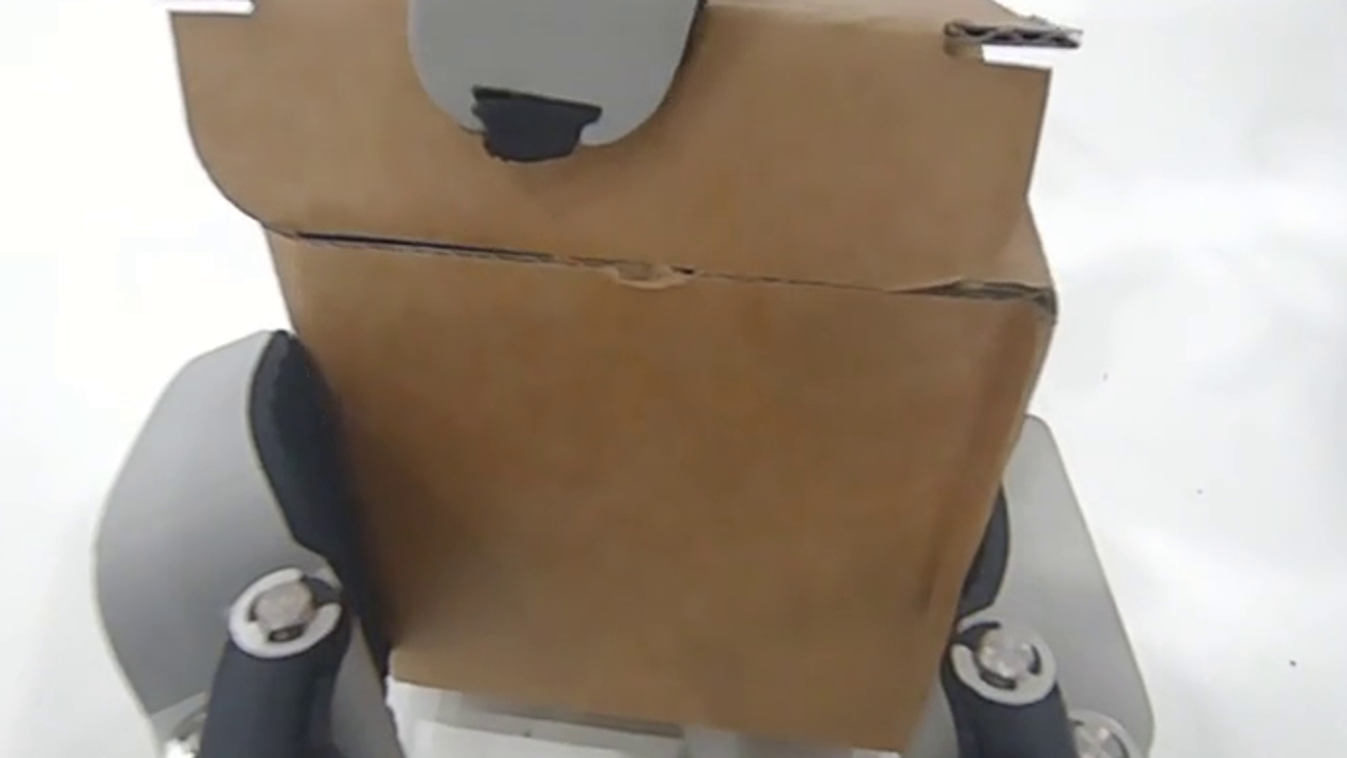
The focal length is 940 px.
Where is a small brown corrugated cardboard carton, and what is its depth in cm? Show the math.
Location: (685, 405)
Opposite edges: (326, 376), (1043, 354)
Span in the image = √((1043 - 326)² + (376 - 354)²) = 717 px
True span ≈ 7.5 cm
Distance = focal length · true span / span in the image = 940 · 7.5 / 717 = 9.8 cm
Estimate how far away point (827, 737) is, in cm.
12.7
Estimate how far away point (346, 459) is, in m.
0.109
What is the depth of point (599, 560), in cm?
11.4
